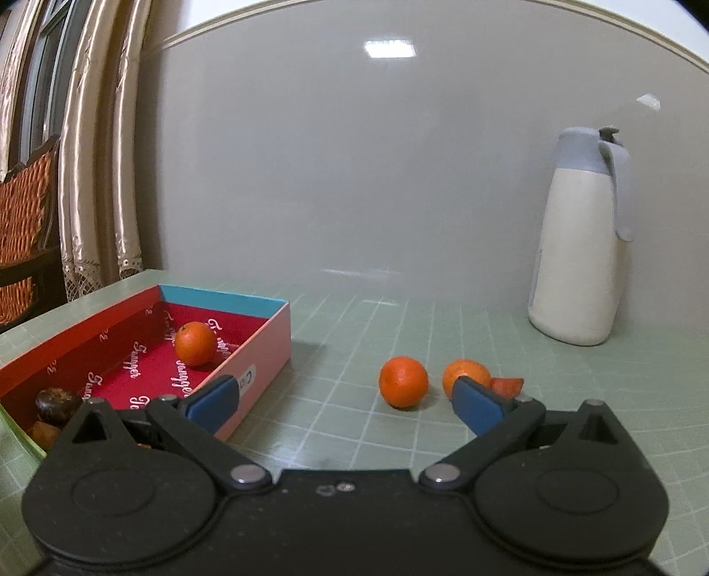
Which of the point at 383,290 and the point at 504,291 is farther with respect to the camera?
the point at 383,290

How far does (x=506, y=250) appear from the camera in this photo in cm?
45.3

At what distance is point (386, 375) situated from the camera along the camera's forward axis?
0.796ft

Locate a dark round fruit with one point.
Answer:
(56,404)

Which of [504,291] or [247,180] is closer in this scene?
[504,291]

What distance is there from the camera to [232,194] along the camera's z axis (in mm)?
566

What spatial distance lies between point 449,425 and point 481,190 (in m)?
0.35

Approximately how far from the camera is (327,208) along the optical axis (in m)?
0.52

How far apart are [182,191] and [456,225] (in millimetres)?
535

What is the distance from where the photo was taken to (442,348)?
1.115 ft

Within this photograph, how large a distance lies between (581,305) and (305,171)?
0.45 metres

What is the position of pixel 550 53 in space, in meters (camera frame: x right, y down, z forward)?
(0.317, -0.383, 0.329)

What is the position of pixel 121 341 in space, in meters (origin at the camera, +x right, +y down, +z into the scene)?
(-0.227, 0.042, 0.275)

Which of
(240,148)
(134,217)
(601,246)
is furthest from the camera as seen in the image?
(134,217)

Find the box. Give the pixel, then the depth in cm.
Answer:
(266,328), 24.9 cm

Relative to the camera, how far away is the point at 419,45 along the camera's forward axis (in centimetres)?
39.4

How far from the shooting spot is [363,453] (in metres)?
0.20

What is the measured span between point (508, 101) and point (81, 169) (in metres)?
0.80

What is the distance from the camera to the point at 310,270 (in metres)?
0.56
